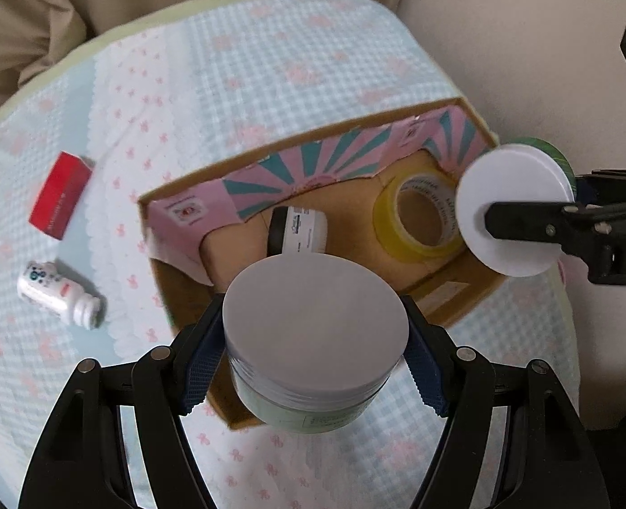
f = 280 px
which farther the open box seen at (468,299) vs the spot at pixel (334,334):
open box seen at (468,299)
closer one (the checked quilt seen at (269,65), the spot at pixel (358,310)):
spot at pixel (358,310)
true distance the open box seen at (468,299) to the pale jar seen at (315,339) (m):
0.15
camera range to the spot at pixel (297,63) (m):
0.30
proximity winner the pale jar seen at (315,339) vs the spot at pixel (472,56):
pale jar seen at (315,339)
